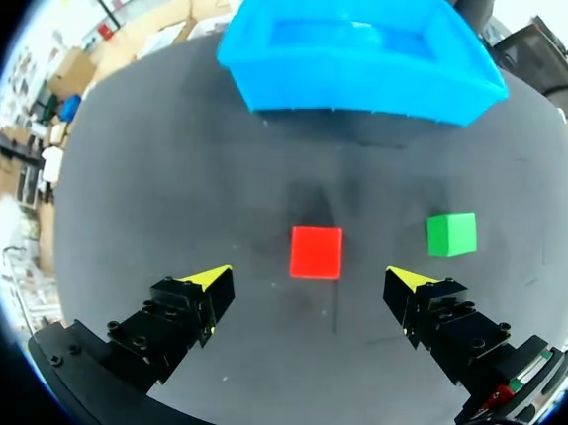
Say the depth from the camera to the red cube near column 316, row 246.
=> It's about 119 mm away.
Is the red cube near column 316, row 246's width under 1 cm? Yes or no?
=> no
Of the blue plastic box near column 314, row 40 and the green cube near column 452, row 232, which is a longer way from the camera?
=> The blue plastic box is further away.
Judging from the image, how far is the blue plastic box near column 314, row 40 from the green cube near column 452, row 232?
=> Just about 231 mm.
